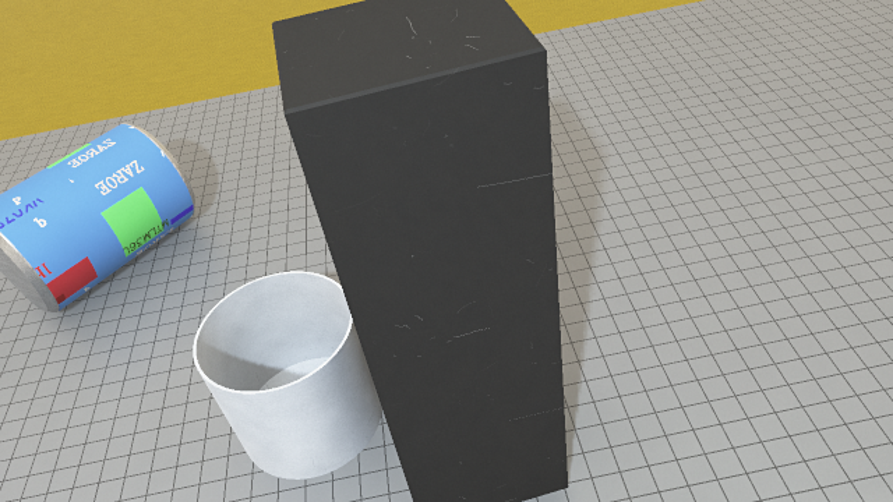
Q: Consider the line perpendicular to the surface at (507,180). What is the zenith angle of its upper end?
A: Roughly 90 deg.
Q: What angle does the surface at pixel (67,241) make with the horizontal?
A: Roughly 69 deg.
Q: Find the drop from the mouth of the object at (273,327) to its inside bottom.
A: Roughly 2.5 inches.
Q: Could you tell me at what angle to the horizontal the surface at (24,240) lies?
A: Roughly 48 deg.
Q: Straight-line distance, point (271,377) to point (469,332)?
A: Roughly 7.0 inches.
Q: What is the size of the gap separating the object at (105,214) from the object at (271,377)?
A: Roughly 5.3 inches.
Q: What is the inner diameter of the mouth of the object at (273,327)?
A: Roughly 2.7 inches.
